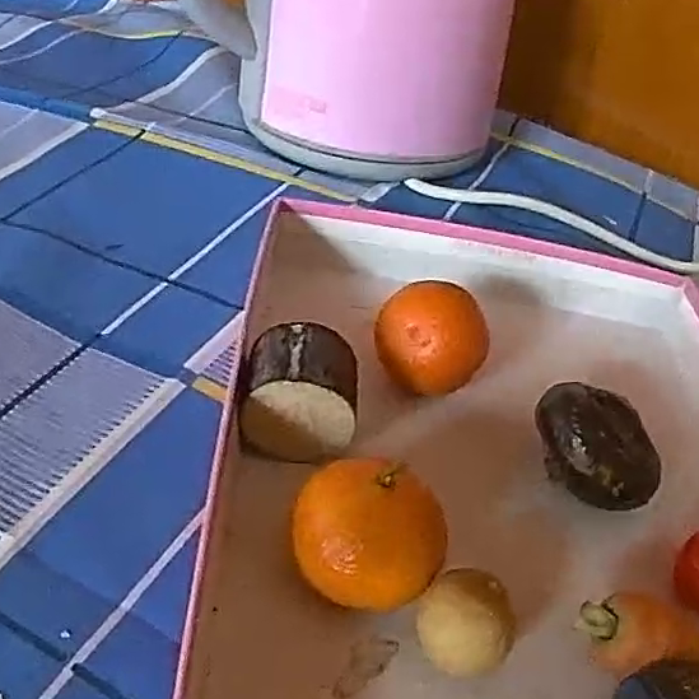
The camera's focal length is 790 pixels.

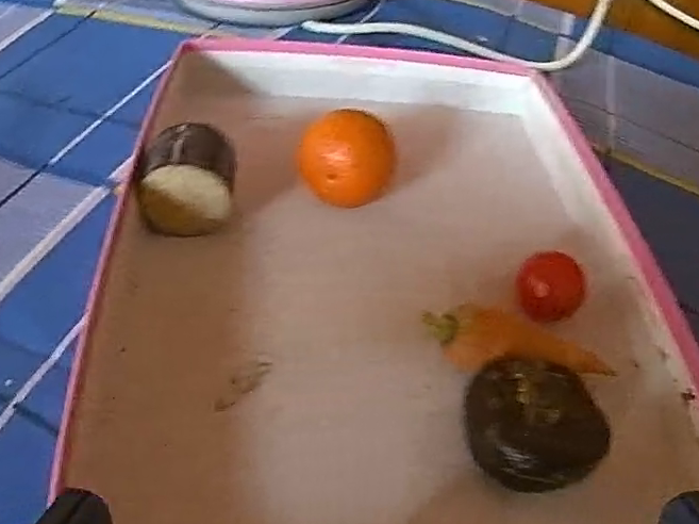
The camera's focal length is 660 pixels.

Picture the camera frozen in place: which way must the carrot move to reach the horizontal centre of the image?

left

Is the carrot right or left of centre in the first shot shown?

right

